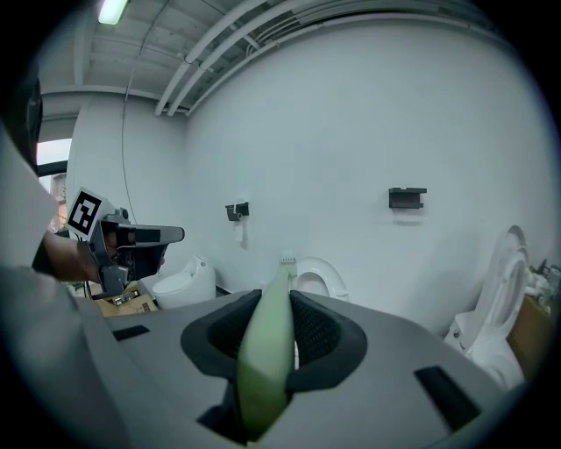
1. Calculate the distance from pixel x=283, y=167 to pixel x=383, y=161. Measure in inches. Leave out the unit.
24.0
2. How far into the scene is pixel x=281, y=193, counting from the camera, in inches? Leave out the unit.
35.6
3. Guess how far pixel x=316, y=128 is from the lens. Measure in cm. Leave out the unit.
70.1
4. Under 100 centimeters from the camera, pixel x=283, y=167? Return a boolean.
true
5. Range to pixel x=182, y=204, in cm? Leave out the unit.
160.0
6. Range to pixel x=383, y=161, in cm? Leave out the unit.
55.5
